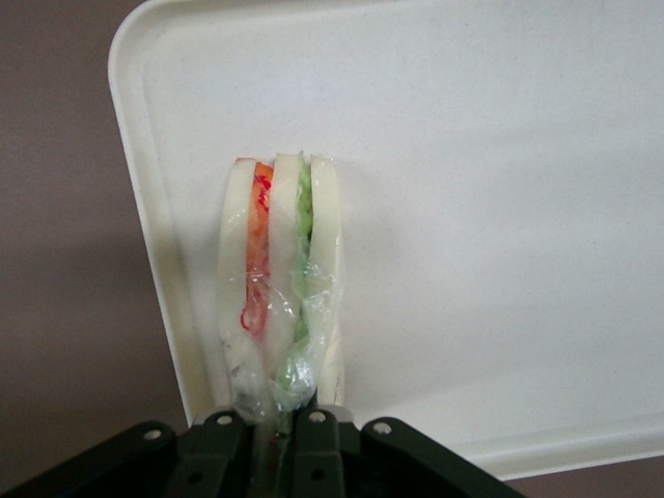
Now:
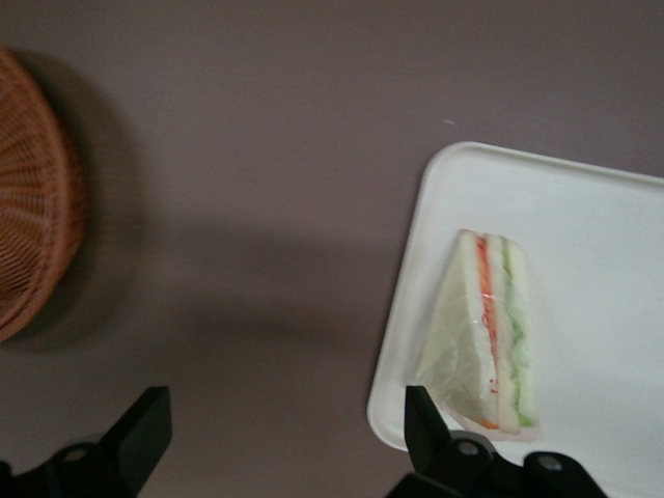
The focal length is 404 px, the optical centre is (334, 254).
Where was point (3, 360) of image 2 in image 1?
out of view
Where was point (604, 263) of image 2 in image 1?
[446, 134]
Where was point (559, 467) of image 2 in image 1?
on the gripper
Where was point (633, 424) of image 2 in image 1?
[562, 343]
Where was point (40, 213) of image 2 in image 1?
out of view
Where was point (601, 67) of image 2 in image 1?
out of view
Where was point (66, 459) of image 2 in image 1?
on the gripper
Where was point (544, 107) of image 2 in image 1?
out of view
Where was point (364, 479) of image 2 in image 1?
out of view
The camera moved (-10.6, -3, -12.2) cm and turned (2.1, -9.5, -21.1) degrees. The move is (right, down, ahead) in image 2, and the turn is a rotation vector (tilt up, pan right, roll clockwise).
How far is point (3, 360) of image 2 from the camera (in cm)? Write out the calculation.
Same point in image 1: out of view, so can't triangulate
Estimated depth ≈ 41.5 cm
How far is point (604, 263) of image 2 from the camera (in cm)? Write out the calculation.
Same point in image 1: (446, 134)
Lens distortion: small
With the camera's turn undone = (446, 134) rotated by (-2.1, 9.5, 21.1) degrees = (556, 206)
Shift in y = 206 − 263 = -57 px
Pixels from centre = 206 − 254 = -48 px
Depth = (focal length × move down − pixels from centre × move ahead) / shift = (404 × (-3) − (-48) × (-12.2)) / (-57) = (-1212 − 585.6) / (-57) = -1797.6 / (-57) = 31.5 cm
